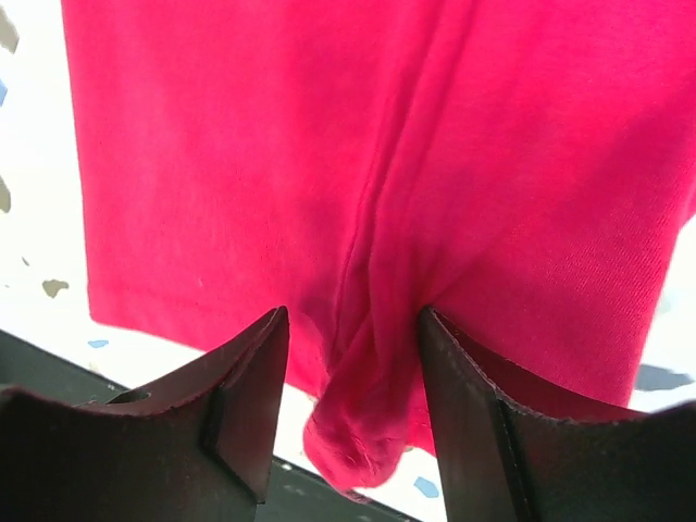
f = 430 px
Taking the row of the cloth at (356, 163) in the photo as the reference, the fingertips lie below it.
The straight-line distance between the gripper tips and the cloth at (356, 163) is 54mm.
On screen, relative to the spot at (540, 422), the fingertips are higher.
